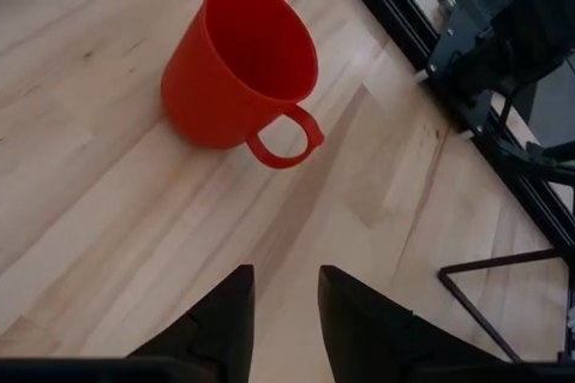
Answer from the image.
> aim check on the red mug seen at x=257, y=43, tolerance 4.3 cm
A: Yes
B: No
B
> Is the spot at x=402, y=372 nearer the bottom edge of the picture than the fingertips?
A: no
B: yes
B
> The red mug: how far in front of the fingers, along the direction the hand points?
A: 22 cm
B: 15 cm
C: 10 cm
A
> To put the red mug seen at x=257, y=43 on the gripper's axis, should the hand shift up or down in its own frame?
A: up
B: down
A
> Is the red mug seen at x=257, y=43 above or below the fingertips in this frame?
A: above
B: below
A
